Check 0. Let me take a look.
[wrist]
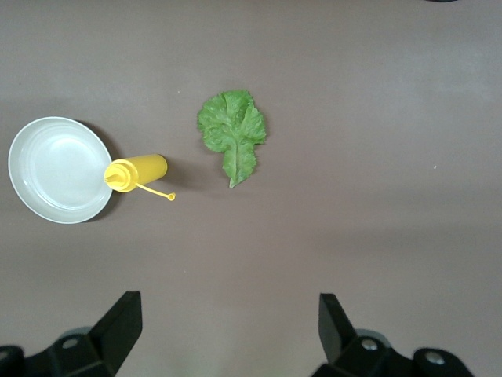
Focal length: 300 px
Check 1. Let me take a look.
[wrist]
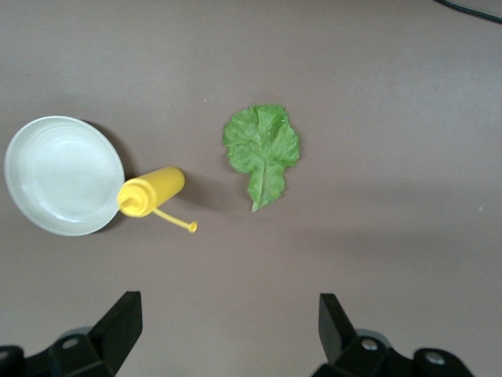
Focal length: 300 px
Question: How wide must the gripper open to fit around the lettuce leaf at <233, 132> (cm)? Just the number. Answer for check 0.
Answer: 10.8

